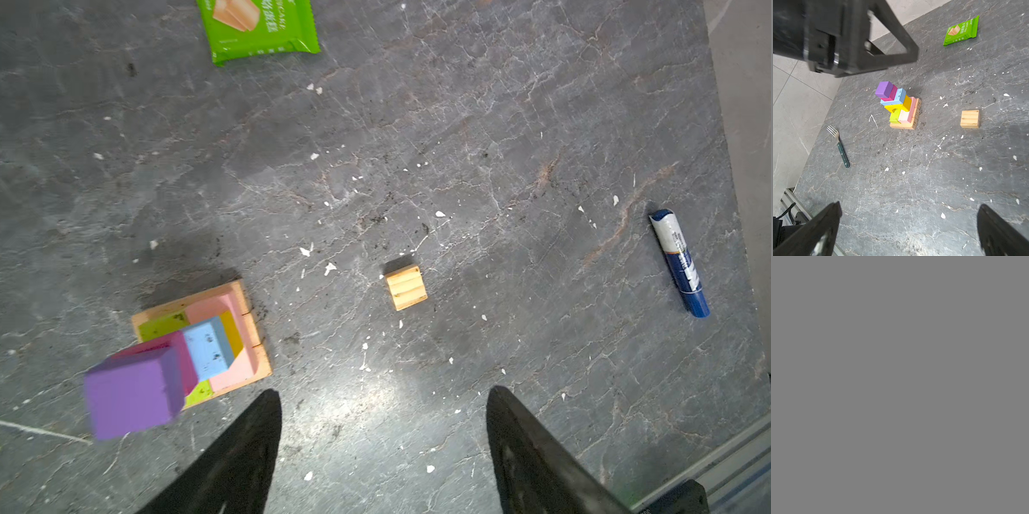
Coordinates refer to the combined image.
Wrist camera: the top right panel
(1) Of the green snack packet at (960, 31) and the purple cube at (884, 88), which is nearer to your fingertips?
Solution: the purple cube
